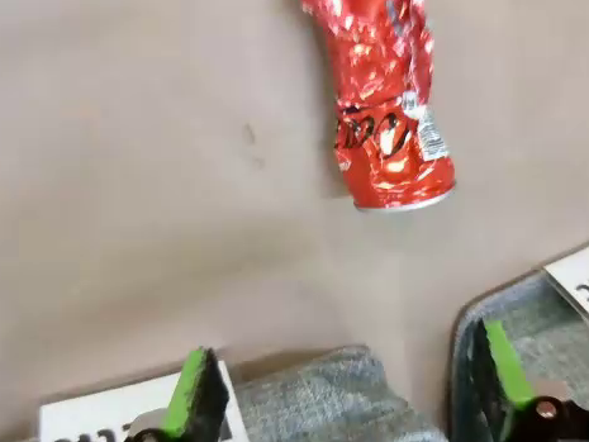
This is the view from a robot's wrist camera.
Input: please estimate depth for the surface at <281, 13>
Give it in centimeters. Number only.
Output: 20.3
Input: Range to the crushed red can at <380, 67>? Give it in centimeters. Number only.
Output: 18.7
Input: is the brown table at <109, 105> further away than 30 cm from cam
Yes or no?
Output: No
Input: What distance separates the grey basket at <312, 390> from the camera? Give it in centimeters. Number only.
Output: 23.2
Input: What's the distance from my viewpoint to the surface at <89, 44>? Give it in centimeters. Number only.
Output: 18.2
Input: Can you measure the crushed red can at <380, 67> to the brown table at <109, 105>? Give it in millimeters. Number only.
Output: 121
